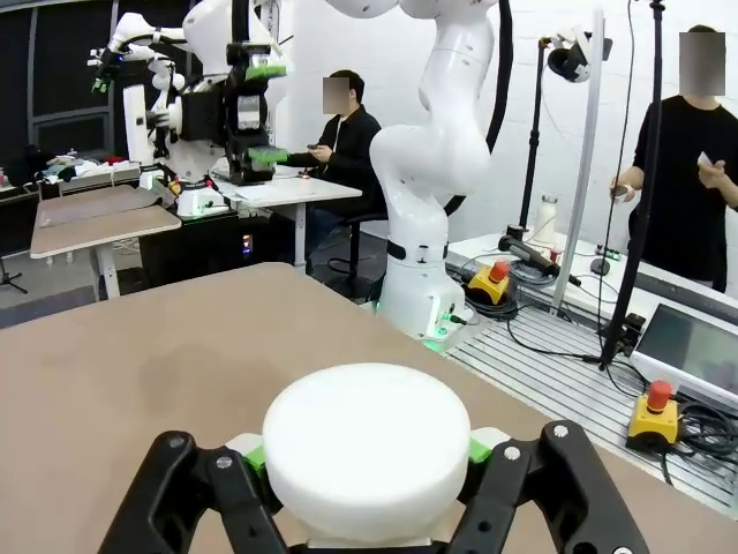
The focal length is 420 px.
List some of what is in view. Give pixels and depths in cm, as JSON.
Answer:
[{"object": "white cap", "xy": [366, 451], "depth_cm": 9.6}]

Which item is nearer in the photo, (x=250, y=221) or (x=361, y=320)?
(x=361, y=320)

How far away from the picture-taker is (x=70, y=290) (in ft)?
8.469

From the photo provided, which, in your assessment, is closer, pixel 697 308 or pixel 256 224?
pixel 697 308

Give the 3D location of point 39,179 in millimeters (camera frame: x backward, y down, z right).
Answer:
(-2658, -883, -2752)

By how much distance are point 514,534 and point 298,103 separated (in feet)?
14.477

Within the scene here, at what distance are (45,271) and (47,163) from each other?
37.25 inches

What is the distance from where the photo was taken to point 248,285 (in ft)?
2.232

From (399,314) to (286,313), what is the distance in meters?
0.258

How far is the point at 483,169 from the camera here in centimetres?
64.2

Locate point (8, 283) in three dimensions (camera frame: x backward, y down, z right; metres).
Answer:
(-2.578, -0.010, -3.019)

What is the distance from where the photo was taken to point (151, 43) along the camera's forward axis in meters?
1.279

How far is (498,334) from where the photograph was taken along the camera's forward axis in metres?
0.847

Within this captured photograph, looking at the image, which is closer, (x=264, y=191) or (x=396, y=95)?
(x=264, y=191)

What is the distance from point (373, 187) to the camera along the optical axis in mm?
2340

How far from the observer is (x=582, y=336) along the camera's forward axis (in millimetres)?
840

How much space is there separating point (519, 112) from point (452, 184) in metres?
2.184

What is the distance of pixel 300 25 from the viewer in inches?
148.28
